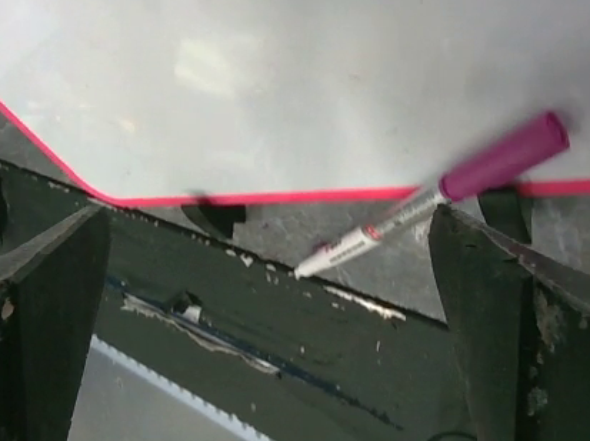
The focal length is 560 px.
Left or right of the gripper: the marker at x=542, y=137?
Right
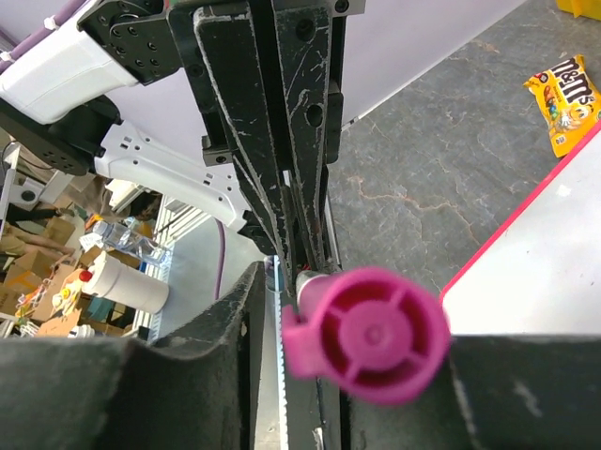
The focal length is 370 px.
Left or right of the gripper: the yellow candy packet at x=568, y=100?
Right
